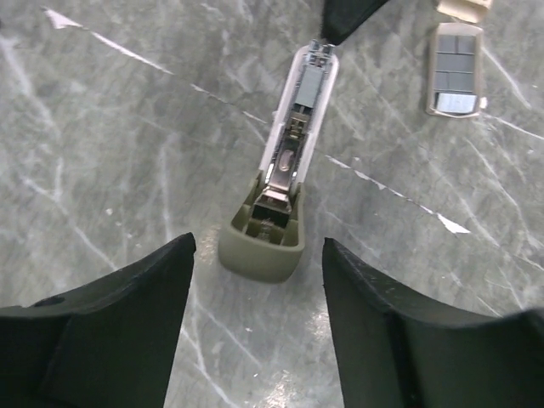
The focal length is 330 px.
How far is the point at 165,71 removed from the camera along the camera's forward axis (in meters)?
0.224

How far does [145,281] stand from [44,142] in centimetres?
18.3

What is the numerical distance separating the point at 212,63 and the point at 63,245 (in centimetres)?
15.7

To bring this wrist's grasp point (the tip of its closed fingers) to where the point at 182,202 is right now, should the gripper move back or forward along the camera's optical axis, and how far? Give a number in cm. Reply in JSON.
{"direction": "forward", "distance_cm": 7.0}

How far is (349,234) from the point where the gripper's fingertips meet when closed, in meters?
0.092

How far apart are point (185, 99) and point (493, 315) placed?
0.826 ft

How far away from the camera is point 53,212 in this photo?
0.715ft

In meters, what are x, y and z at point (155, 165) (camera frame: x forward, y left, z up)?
(0.221, 0.077, 0.027)

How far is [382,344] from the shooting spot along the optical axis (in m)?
0.071

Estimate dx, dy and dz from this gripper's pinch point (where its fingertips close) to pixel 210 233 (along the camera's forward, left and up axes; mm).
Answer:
(70, 34, 0)

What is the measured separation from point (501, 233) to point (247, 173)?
17.6 centimetres

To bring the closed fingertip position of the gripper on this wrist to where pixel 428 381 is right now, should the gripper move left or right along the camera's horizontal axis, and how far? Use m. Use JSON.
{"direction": "right", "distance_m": 0.033}

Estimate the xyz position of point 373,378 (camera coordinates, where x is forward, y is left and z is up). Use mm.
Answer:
(77, -24, -40)

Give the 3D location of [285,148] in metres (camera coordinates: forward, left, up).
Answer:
(0.196, -0.008, 0.034)

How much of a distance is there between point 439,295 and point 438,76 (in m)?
0.146

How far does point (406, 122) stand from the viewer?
0.225 metres

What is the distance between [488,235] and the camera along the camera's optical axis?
0.728 feet

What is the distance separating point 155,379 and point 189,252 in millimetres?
54

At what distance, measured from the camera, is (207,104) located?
223mm

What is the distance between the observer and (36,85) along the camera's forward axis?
0.222 metres

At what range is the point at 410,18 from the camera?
229 millimetres

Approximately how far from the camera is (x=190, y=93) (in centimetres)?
22.4
